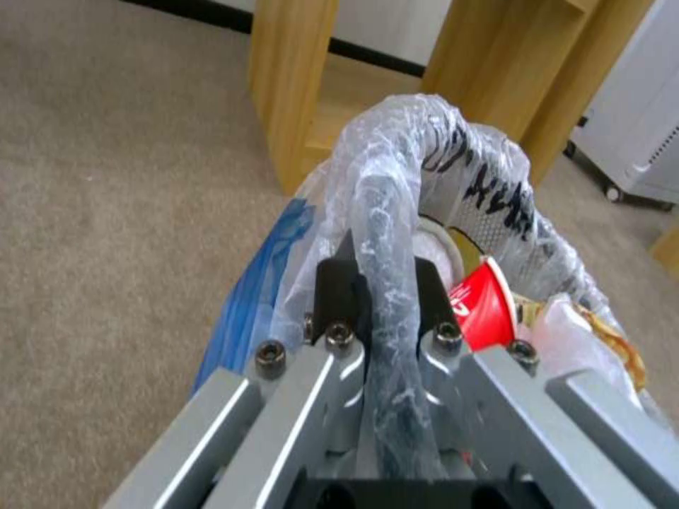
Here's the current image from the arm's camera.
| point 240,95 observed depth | 32 in |
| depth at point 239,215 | 23 in |
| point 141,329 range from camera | 16 in |
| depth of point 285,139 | 25 in |
